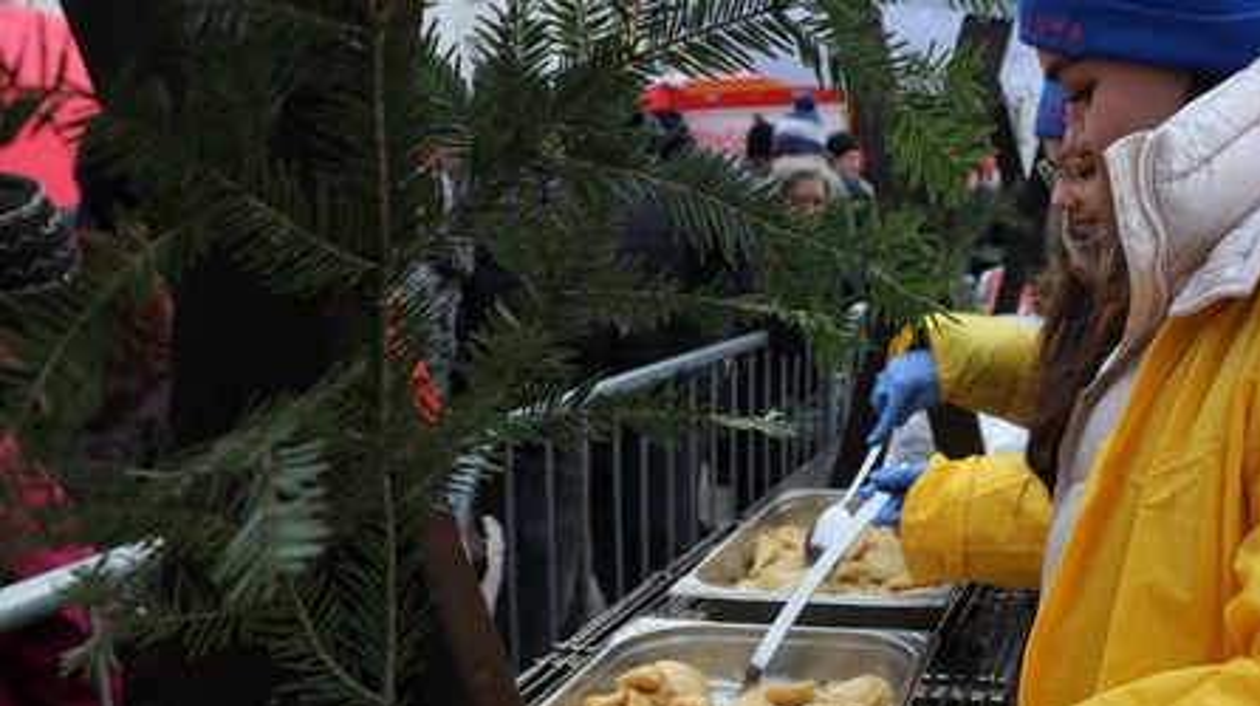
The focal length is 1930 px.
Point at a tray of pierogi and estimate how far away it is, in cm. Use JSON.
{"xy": [783, 566], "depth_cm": 217.0}
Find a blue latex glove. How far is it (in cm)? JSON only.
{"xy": [902, 391], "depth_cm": 226.8}
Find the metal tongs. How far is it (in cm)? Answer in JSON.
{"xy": [809, 585], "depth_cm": 189.2}
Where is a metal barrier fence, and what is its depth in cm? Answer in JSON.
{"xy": [651, 487], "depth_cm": 301.2}
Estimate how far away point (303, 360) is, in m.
1.067
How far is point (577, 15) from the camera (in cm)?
105.3
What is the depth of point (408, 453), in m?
1.058
